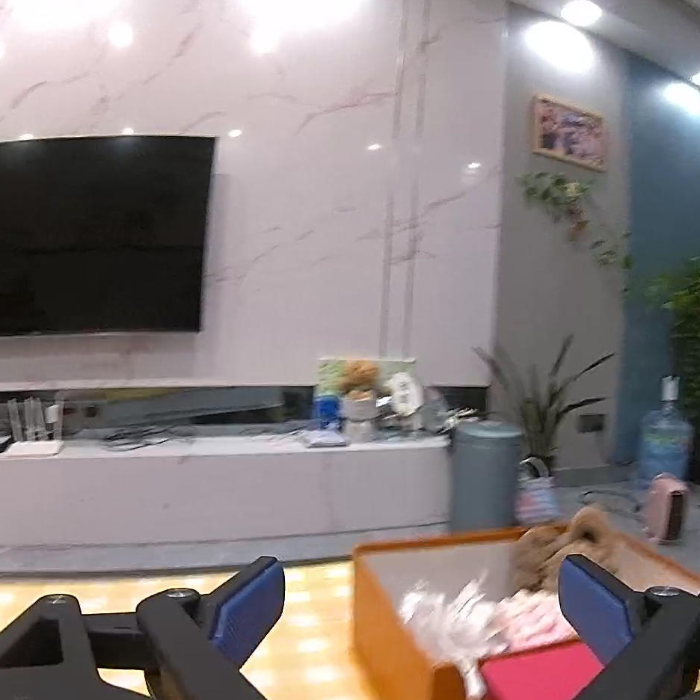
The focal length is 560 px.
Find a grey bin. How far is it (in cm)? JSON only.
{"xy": [486, 450], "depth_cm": 181.1}
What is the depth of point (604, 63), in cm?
222.1
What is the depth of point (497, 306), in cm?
224.2
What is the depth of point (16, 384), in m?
1.562
